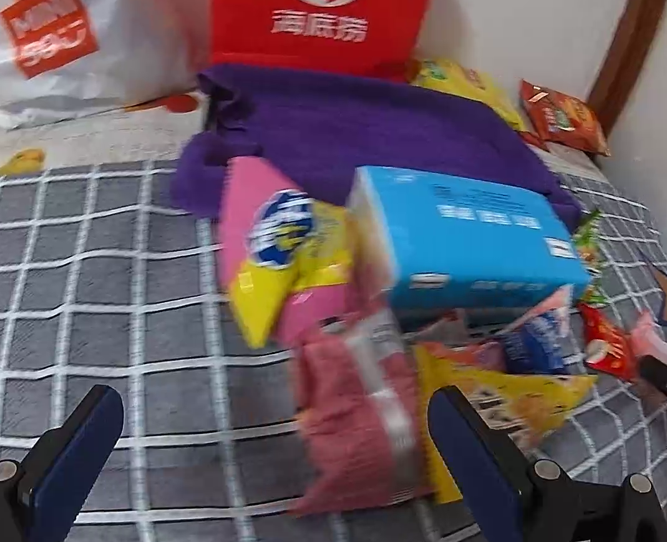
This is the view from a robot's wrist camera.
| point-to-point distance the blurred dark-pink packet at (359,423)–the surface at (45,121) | 408 mm |
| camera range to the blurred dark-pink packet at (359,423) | 143 mm |
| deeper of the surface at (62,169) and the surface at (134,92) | The surface at (134,92) |
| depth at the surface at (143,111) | 329 mm |
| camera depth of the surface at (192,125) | 329 mm |
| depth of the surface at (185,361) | 180 mm |
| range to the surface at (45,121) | 296 mm |
